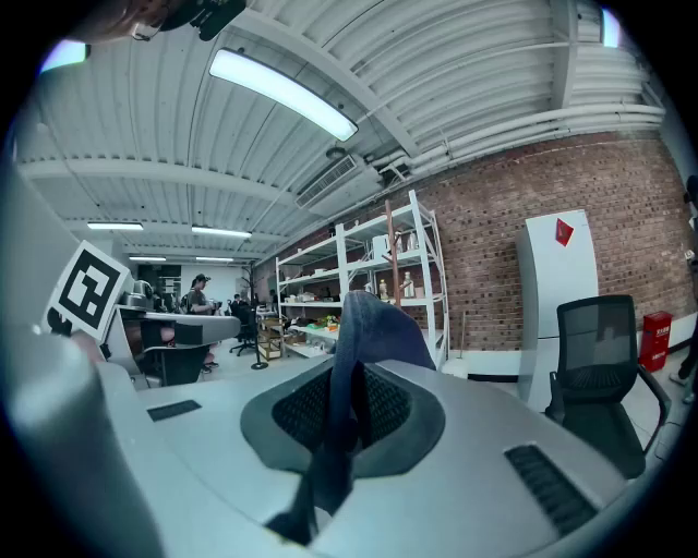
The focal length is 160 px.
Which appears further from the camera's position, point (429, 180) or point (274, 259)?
point (274, 259)

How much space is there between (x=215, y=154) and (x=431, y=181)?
8.876 ft

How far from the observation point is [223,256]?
4.893m

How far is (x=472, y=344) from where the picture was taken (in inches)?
58.32

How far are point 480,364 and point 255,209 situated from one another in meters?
4.222

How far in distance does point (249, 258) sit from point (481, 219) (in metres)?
6.711

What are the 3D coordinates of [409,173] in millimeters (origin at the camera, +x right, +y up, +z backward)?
(769, 1323, -1851)

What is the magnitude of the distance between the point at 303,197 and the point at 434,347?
2521mm

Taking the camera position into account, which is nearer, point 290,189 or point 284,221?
point 290,189

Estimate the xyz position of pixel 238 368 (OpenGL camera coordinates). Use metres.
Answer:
(-1.868, -1.554, -2.244)

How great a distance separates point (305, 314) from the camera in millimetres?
3679

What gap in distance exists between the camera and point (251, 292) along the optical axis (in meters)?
2.476

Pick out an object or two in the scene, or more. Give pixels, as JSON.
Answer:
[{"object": "cap", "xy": [356, 361]}]

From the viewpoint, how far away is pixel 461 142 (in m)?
1.143

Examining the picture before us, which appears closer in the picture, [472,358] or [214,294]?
[472,358]

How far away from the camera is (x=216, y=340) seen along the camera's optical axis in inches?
5.84

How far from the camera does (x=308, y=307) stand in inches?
141.95

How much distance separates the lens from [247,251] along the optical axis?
5.428m
